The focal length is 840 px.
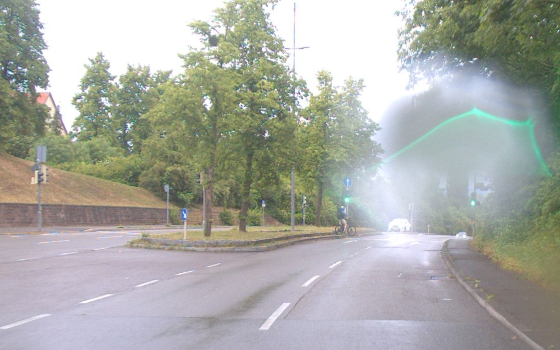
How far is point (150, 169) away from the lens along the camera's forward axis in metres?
76.6

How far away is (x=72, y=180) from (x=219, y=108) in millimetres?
31892

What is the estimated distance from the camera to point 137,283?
17161mm

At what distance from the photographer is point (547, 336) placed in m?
9.31

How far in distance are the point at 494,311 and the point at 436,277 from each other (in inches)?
286

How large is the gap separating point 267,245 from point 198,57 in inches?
296

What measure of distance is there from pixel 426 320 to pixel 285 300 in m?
3.21

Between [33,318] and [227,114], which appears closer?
[33,318]

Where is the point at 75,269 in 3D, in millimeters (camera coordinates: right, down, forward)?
(-4806, 2146, 20343)

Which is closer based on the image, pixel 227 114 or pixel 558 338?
pixel 558 338

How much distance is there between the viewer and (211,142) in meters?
32.8

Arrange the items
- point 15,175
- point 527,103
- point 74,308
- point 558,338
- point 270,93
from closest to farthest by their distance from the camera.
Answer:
point 558,338 → point 74,308 → point 527,103 → point 270,93 → point 15,175

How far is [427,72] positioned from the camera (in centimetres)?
2940

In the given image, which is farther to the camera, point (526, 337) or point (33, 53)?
point (33, 53)

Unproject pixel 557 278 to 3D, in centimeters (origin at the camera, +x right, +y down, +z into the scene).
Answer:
(520, 184, 1530)

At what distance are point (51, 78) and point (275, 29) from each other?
84.7 feet

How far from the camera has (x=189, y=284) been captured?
56.3 feet

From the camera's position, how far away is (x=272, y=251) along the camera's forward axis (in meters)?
30.8

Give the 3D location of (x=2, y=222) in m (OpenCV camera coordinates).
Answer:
(-14.33, 2.38, 45.18)

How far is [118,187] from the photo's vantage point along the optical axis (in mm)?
67337

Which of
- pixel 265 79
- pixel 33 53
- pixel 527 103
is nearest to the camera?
pixel 527 103

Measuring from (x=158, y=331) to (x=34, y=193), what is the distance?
142 feet

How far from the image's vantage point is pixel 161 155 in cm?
7410
